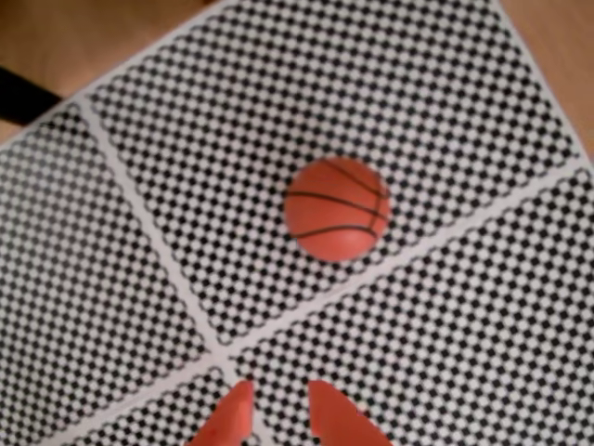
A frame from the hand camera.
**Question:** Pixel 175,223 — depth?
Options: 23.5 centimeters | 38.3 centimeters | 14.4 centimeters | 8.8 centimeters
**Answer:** 23.5 centimeters

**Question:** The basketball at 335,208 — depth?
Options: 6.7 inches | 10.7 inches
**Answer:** 6.7 inches

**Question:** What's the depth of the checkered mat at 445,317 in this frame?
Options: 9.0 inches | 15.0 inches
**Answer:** 9.0 inches

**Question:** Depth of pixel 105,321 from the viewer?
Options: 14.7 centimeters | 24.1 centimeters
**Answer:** 24.1 centimeters

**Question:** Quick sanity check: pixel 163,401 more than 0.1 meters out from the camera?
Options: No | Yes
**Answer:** Yes

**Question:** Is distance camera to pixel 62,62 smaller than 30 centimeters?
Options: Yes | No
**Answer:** No

